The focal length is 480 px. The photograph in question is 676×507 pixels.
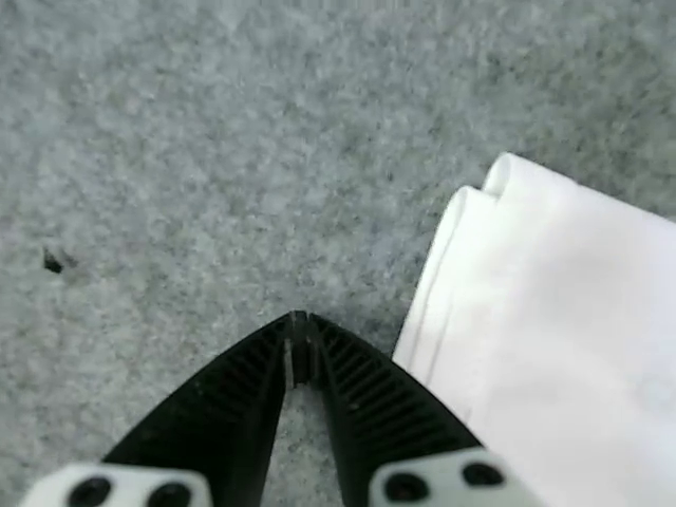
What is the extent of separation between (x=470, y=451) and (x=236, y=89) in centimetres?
9.2

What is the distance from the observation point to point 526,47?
0.381 ft

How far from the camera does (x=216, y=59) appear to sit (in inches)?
4.51

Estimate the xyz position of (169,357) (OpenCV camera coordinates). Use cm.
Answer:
(-4.1, 2.9, 12.5)

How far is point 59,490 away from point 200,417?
0.025 metres

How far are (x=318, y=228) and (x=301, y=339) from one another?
2.8 cm

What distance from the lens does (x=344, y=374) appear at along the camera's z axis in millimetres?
103

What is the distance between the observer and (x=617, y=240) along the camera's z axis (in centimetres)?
12.1

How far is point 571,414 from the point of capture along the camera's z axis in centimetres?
12.7

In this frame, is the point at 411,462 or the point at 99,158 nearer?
the point at 411,462

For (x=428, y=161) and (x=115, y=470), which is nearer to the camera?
(x=115, y=470)

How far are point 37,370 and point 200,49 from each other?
0.091 meters

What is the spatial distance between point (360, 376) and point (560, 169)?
0.072 meters

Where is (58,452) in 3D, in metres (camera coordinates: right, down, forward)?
(-0.071, 0.055, 0.128)

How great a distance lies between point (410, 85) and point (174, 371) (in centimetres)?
9.4

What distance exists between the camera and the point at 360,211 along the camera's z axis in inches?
4.76

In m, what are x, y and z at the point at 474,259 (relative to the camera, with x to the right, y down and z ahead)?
(0.038, 0.003, 0.122)

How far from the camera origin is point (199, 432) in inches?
3.39

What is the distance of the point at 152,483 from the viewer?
0.238 feet

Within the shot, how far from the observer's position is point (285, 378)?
114mm

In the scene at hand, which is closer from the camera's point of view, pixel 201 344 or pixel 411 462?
pixel 411 462
